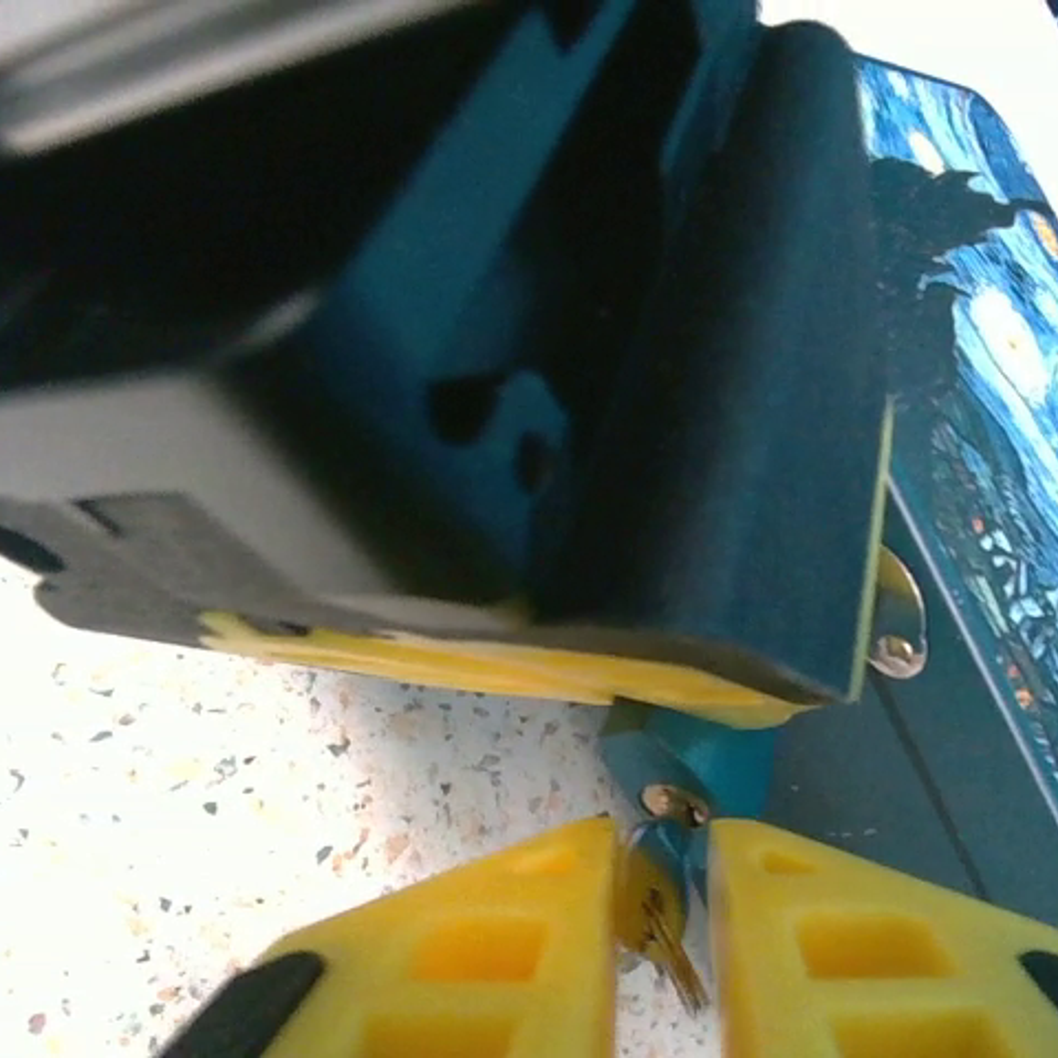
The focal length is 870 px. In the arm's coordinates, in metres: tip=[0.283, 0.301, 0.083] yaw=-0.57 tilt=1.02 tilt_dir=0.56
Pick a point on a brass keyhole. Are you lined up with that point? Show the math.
Brass keyhole: pixel (668, 805)
Going straight down, the gripper lands at: (644, 860)
Gap right in the image ≈ 0.003 m
Gap up in the image ≈ 0.005 m
Image right, in the arm's axes = (cos(yaw), sin(yaw)) = (cos(-0.57), sin(-0.57)) = (0.842, -0.540)
Image up, in the arm's axes = (-sin(yaw), cos(yaw)) = (0.540, 0.842)
Move = gap right · image right + gap up · image up = 0.003 · (0.842, -0.540) + 0.005 · (0.540, 0.842) = (0.005, 0.003) m
Goal = tip + move = (0.283, 0.301) + (0.005, 0.003) = (0.288, 0.304) m
Length of the move = √(0.005² + 0.003²) = 0.006 m
Lined up (within 0.02 m)? 0.006 < 0.02, so yes
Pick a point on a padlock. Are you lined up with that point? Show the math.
Padlock: pixel (719, 759)
Going straight down, the gripper lands at: (644, 860)
Gap right in the image ≈ 0.004 m
Gap up in the image ≈ 0.010 m
Image right, in the arm's axes = (cos(yaw), sin(yaw)) = (cos(-0.57), sin(-0.57)) = (0.842, -0.540)
Image up, in the arm's axes = (-sin(yaw), cos(yaw)) = (0.540, 0.842)
Move = gap right · image right + gap up · image up = 0.004 · (0.842, -0.540) + 0.010 · (0.540, 0.842) = (0.009, 0.006) m
Goal = tip + move = (0.283, 0.301) + (0.009, 0.006) = (0.292, 0.307) m
Length of the move = √(0.009² + 0.006²) = 0.011 m
Lined up (within 0.02 m)? 0.011 < 0.02, so yes
